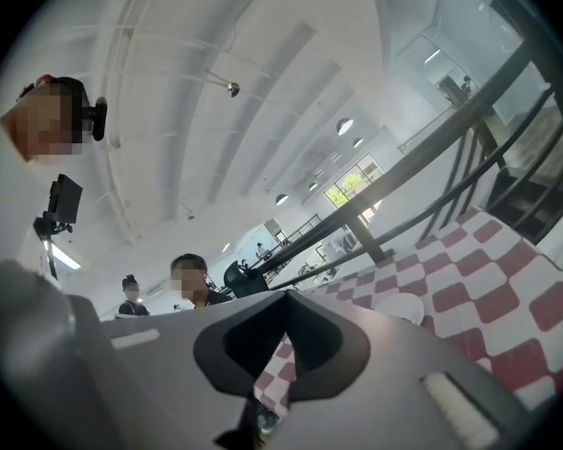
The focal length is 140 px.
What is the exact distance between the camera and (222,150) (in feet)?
11.285

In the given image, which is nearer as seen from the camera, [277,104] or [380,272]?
[380,272]

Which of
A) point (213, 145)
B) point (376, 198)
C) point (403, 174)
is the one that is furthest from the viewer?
point (213, 145)

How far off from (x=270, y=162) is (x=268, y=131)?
4.587 feet

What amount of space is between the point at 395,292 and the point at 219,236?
555.9cm

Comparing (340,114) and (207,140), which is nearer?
(207,140)

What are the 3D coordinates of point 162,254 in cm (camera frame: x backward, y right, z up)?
(-387.6, -381.2, -94.0)

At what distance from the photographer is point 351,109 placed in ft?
13.690

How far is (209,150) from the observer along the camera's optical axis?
10.484 ft

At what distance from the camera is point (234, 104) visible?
8.337ft

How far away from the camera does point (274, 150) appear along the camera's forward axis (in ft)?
15.295

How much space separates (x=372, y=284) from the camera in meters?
0.486

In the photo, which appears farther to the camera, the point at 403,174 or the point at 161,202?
the point at 161,202

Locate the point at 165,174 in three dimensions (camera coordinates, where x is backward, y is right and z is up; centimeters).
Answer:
(-281.9, -272.4, 117.7)

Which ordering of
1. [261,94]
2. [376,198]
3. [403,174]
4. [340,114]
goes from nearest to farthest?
1. [403,174]
2. [376,198]
3. [261,94]
4. [340,114]

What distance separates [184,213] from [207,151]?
2.299 m

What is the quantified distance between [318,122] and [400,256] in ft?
18.181

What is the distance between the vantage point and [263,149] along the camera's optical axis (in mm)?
4354

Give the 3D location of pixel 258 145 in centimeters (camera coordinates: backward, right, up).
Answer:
(-406.7, -71.4, 240.6)

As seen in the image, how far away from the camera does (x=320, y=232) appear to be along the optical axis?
0.762 meters

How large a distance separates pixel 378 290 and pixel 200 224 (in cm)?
539.9

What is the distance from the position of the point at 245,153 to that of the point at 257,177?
4.731 ft

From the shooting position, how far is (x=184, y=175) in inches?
127.79
